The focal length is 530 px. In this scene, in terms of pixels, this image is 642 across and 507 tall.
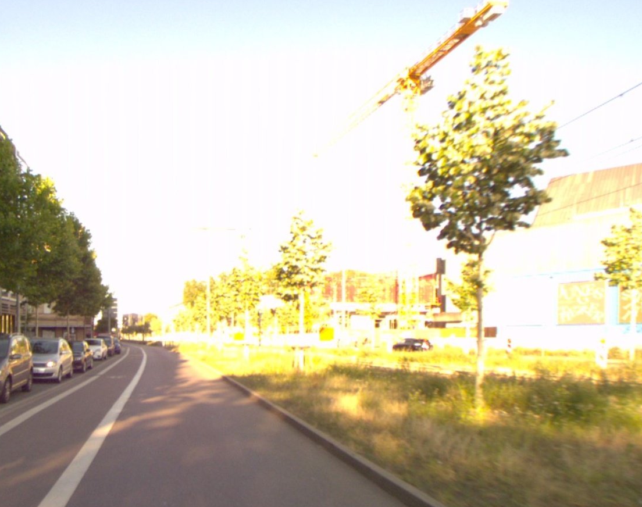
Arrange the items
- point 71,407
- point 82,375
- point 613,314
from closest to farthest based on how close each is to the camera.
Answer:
point 71,407 → point 82,375 → point 613,314

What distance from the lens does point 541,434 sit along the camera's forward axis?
8.63 metres

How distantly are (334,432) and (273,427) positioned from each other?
1364mm

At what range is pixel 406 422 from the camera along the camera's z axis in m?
9.34

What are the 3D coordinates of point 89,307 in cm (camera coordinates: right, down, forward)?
(-1742, 372, 3723)

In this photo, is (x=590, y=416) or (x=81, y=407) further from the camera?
(x=81, y=407)

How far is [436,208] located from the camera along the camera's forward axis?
1051 cm

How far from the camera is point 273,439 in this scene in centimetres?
818

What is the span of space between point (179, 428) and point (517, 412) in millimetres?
5746

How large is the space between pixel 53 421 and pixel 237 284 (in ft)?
66.8

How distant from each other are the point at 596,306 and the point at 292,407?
58459 mm

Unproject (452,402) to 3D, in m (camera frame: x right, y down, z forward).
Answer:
(2.18, 2.66, 10.10)

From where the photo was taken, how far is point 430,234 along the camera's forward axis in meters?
10.0

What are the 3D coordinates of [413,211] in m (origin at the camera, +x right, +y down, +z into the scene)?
(1.35, -0.63, 9.83)

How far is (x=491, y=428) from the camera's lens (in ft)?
29.8

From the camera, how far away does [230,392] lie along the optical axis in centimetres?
1453

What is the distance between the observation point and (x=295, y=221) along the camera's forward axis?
1989cm

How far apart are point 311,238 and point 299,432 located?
12.3m

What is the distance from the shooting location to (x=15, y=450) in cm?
663

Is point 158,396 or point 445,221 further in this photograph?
point 158,396

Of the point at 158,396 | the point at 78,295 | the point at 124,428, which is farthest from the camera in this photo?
the point at 78,295

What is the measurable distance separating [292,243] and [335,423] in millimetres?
11379

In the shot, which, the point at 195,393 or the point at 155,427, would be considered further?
the point at 195,393
